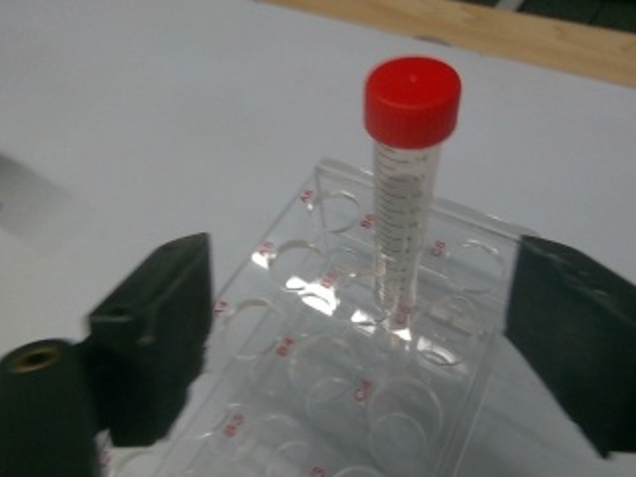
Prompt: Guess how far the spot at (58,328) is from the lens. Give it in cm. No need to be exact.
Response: That's 21 centimetres.

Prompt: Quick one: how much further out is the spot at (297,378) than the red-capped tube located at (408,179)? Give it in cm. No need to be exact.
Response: My estimate is 3 centimetres.

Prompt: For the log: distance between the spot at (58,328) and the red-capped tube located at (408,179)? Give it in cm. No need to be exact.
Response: Roughly 19 centimetres.

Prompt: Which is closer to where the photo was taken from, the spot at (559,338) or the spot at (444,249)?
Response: Closer: the spot at (559,338)

